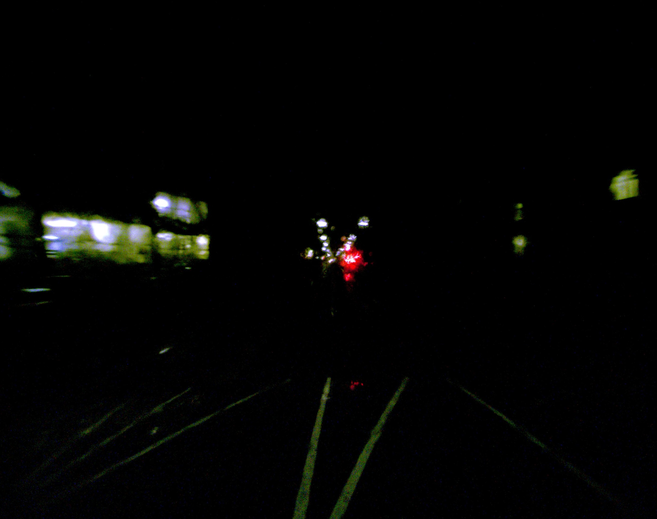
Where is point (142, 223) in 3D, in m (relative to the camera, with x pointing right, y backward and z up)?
(-12.76, -15.68, 2.60)

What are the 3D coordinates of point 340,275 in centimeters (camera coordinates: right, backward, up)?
(105, -2352, -133)

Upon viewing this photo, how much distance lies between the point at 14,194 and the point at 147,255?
6.56m

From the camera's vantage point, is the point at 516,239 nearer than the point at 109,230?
No

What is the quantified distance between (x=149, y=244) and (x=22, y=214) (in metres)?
5.54

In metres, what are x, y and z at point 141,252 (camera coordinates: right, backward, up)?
(-13.24, -16.17, 0.68)

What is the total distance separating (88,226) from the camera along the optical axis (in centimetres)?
1597

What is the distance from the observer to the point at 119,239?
14668 millimetres

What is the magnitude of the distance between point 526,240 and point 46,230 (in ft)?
116

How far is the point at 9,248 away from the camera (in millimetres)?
11863

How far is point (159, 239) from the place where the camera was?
1661cm

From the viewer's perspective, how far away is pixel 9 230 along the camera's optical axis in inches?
467

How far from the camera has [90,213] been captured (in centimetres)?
1343

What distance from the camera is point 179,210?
71.3ft

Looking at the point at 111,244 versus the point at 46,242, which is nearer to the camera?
the point at 46,242

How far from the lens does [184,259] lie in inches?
775

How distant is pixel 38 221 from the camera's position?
10682 millimetres

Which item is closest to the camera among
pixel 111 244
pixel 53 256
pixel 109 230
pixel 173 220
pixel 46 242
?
pixel 46 242

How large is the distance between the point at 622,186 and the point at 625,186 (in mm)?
2086

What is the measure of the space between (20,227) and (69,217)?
2073 millimetres

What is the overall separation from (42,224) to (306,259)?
46750mm

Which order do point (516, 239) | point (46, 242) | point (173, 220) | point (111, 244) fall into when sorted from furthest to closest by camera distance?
1. point (516, 239)
2. point (173, 220)
3. point (111, 244)
4. point (46, 242)
